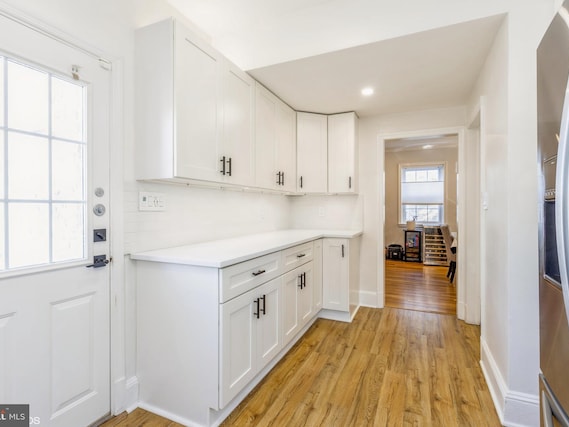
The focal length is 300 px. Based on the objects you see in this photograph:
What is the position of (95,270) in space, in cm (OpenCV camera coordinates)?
(-99, 30, 157)

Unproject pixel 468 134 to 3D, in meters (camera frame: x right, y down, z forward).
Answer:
(1.85, -0.80, 3.08)

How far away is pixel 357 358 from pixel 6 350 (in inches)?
82.5

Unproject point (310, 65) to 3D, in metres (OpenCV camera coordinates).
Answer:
(0.20, -1.12, 2.30)

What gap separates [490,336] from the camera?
2.06 meters

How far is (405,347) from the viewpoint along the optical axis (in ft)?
8.23

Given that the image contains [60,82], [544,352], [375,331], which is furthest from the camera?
[375,331]

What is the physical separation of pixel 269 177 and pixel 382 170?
4.68ft

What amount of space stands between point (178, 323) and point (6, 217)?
2.97ft

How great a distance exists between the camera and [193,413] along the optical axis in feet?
5.25

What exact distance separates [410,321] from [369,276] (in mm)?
646

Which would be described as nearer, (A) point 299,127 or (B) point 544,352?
(B) point 544,352

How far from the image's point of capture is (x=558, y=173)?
2.24 feet

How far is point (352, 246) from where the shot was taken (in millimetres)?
3138

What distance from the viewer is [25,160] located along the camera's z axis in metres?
1.30

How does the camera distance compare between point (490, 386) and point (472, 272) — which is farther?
point (472, 272)

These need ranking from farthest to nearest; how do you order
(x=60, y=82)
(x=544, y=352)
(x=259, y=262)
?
(x=259, y=262)
(x=60, y=82)
(x=544, y=352)

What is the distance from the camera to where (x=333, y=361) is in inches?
89.6

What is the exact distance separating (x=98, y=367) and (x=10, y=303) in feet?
1.91

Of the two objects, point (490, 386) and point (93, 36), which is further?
point (490, 386)

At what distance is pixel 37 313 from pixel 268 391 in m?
1.32

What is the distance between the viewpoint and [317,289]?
2.92m

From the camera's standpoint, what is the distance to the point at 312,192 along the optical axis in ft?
11.2
